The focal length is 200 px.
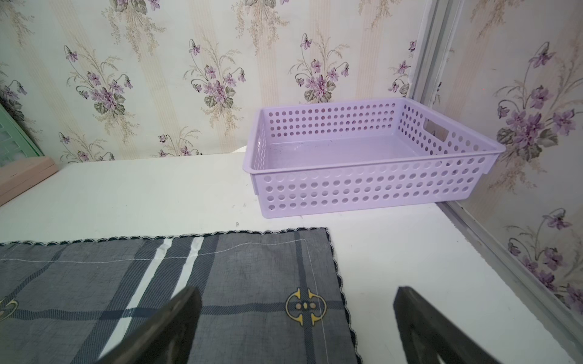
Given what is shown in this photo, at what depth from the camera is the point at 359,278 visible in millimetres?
219

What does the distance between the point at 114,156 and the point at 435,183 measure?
0.673m

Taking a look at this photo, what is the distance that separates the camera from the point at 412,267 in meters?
0.229

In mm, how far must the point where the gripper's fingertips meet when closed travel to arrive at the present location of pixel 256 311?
126

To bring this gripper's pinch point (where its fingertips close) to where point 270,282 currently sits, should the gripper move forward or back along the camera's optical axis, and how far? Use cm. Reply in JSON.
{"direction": "forward", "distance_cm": 12.3}

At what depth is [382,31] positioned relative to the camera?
16.34 inches

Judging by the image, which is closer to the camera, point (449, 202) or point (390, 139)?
point (449, 202)

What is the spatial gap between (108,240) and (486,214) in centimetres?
53.0

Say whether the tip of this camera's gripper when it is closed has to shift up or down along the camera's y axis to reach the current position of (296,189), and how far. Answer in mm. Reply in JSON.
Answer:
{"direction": "up", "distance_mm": 41}

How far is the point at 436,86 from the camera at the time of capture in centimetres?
41.6

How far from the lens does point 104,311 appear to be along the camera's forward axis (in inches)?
7.92

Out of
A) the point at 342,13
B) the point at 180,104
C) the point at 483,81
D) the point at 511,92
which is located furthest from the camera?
the point at 180,104

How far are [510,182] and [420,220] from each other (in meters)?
0.129

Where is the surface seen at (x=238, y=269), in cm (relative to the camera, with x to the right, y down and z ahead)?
(-5.9, 9.3, 23.1)

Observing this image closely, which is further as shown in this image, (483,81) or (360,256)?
(483,81)

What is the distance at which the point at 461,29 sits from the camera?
363 mm

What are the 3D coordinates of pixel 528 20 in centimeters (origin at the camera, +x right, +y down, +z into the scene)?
(30.9, -19.6, 26.4)

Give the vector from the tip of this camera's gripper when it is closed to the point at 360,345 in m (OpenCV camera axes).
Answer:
(0.060, 0.080, 0.079)

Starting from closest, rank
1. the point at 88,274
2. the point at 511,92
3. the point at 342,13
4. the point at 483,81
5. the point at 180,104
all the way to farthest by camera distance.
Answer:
the point at 88,274
the point at 511,92
the point at 483,81
the point at 342,13
the point at 180,104

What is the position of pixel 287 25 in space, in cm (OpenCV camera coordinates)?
(-0.7, -28.6, 40.1)

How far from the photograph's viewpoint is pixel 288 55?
42.6 centimetres

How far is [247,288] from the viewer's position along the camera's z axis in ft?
0.703

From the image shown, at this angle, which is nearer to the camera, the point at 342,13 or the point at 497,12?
the point at 497,12

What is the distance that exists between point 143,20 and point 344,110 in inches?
16.96

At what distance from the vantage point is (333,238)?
263 mm

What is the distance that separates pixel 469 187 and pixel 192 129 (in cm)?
54.6

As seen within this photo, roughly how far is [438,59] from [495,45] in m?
0.102
